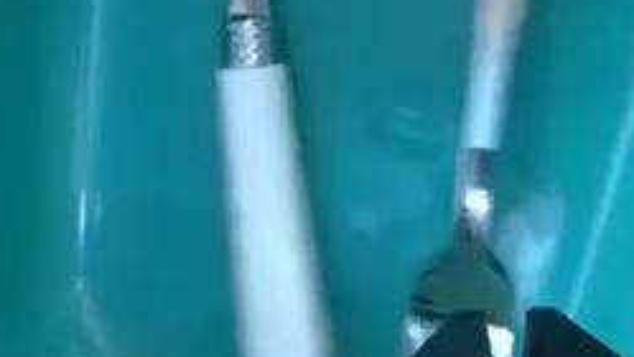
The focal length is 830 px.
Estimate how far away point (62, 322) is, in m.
0.182
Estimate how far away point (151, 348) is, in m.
0.183
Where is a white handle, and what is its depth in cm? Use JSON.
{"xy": [283, 327], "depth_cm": 16.6}
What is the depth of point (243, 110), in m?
0.157
